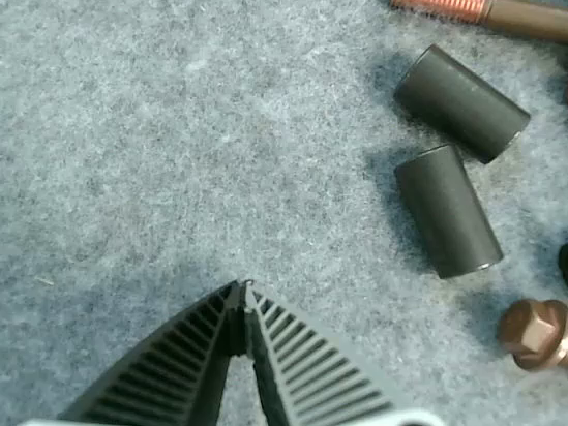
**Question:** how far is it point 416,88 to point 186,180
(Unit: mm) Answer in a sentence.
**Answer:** distance from point 416,88 to point 186,180 is roughly 72mm

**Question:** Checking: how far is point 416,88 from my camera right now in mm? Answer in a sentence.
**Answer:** Point 416,88 lies at roughly 133mm from the camera.

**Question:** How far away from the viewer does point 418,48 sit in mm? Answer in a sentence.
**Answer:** Looking through the camera, point 418,48 is about 147mm away.

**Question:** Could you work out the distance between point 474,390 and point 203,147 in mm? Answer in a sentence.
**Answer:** A string stretched from point 474,390 to point 203,147 would measure 107mm.

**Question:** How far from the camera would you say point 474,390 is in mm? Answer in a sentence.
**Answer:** Relative to the camera, point 474,390 sits at a depth of 133mm.

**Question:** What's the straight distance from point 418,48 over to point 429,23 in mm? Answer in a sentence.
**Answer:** Point 429,23 lies at a distance from point 418,48 of about 9mm.

